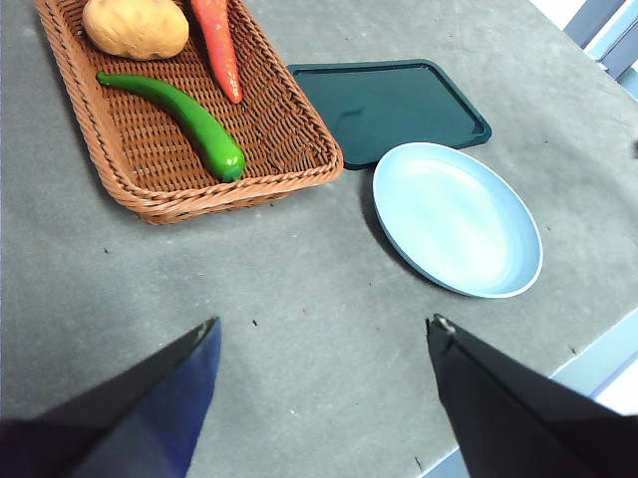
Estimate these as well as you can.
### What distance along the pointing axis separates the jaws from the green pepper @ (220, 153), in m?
I'd say 0.264 m.

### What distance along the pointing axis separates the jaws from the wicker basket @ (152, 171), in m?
I'd say 0.262 m.

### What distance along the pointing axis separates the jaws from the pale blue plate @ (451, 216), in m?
I'd say 0.365 m.

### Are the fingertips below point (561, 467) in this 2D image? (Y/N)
N.

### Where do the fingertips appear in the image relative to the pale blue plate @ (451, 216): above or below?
The fingertips appear below the pale blue plate @ (451, 216) in the image.

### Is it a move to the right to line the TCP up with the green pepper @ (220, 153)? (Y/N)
N

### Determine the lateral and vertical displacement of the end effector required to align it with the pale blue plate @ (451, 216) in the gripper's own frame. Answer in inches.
Go 5.4 in right and 3.2 in down.

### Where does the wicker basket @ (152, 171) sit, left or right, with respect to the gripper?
Hmm, left.

